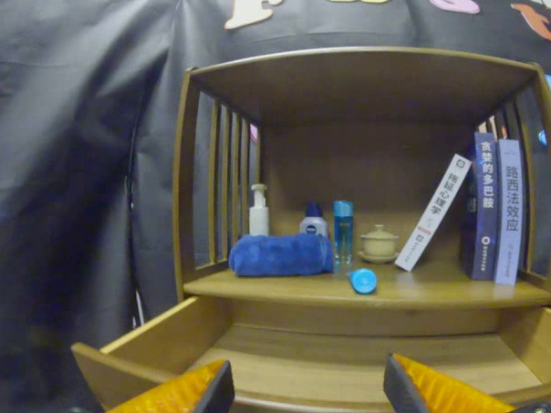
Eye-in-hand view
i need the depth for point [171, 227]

Around 76.7 cm

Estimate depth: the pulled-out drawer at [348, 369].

Around 32.5 cm

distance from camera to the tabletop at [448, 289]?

Around 34.3 cm

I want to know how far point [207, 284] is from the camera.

Around 41.5 cm

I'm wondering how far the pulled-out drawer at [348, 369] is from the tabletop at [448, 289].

Around 18.7 cm

